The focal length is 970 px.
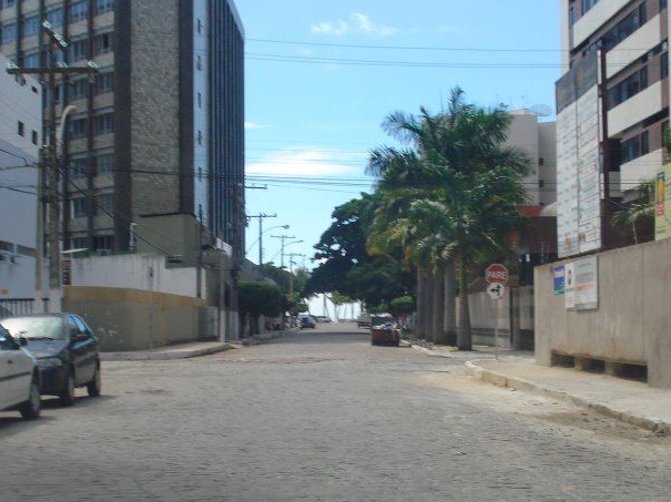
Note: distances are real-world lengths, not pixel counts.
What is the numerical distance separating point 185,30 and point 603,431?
60185 millimetres

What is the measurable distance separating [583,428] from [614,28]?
40942 mm

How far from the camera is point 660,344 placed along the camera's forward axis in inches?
688

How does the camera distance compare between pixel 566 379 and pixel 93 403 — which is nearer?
pixel 93 403

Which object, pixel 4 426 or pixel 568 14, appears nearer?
pixel 4 426

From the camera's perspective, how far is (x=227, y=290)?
76.0 metres

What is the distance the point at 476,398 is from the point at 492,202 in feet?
74.0

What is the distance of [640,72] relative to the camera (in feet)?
155

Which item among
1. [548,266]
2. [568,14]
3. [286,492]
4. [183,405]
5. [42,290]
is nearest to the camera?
[286,492]

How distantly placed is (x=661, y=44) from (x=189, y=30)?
3554cm

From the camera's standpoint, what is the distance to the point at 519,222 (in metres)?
40.1

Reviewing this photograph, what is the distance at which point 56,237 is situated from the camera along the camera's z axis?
111ft

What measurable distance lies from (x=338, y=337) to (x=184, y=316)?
23.2 m

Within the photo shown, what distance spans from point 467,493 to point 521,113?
6395 centimetres

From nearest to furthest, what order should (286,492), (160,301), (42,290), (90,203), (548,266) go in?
1. (286,492)
2. (548,266)
3. (42,290)
4. (160,301)
5. (90,203)

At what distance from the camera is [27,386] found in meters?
14.5

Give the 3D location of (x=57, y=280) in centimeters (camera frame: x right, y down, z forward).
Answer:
(-986, 107, 3436)

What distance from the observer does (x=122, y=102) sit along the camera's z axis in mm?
65865

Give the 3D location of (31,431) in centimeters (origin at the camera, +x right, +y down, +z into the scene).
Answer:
(-416, 247, 1313)

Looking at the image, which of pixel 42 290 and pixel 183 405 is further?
pixel 42 290

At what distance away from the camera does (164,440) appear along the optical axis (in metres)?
11.8

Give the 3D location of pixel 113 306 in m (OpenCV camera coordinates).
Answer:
(-9.24, 2.32, 40.39)

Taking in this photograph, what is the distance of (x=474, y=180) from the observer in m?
41.1
